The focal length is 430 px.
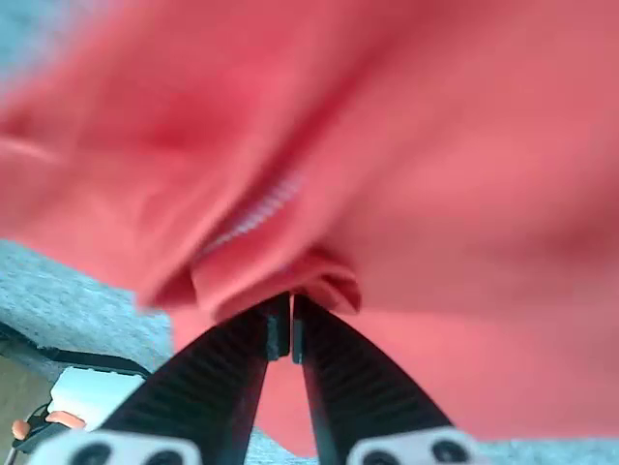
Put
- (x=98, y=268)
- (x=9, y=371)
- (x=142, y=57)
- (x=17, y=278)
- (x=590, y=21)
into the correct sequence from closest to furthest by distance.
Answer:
(x=590, y=21) → (x=142, y=57) → (x=98, y=268) → (x=17, y=278) → (x=9, y=371)

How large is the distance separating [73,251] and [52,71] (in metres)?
0.07

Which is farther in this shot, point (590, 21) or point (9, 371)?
point (9, 371)

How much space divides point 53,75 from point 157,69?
0.097 feet

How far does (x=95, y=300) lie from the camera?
0.20 metres

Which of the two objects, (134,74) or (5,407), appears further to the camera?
(5,407)

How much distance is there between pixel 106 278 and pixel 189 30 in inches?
4.47

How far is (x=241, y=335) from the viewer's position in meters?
0.11

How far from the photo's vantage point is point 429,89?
9.5cm

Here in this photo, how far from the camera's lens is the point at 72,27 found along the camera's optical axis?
10.6 cm

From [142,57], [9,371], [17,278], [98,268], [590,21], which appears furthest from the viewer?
[9,371]

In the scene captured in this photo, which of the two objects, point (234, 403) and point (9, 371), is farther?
point (9, 371)

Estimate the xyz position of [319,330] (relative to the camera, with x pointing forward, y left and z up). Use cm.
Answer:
(11.5, 0.0, -2.6)

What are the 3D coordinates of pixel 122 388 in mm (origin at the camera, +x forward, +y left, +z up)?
(233, 105, -83)

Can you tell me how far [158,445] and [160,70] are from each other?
81 mm

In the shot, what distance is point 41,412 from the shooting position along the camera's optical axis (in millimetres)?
282

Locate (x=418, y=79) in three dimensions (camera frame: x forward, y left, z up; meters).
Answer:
(0.094, -0.021, 0.033)

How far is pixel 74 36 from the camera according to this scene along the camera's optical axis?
106 millimetres

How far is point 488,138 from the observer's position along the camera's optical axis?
100mm

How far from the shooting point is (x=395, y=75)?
0.309 ft

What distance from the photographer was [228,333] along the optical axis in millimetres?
110

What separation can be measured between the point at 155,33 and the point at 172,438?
0.276 feet
